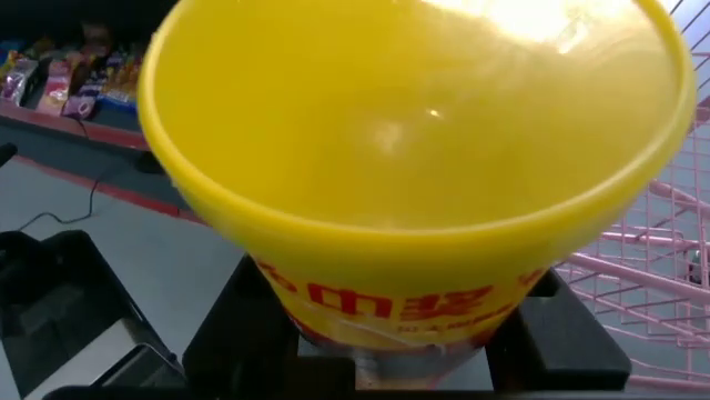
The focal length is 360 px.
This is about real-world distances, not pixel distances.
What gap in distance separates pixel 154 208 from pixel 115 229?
0.20 m

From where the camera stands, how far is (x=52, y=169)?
1.52 m

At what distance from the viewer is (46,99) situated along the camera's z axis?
0.98 meters

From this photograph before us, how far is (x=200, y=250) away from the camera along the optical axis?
1202 millimetres

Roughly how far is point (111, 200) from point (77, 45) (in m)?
0.57

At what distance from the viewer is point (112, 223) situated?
135.2 cm

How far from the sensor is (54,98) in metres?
0.96

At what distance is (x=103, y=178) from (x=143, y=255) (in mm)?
377

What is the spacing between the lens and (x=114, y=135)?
867mm

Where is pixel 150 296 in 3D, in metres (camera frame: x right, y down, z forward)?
(-0.657, 0.309, 1.177)

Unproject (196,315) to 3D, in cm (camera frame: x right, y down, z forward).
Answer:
(-47.6, 34.8, 110.7)

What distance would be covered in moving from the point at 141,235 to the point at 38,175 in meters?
0.71

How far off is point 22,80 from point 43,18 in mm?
250

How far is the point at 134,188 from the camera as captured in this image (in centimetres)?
131.2

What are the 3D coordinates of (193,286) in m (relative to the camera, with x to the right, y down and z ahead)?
(-0.505, 0.270, 1.151)

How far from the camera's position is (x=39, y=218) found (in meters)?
1.46

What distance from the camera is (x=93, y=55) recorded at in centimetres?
99.3
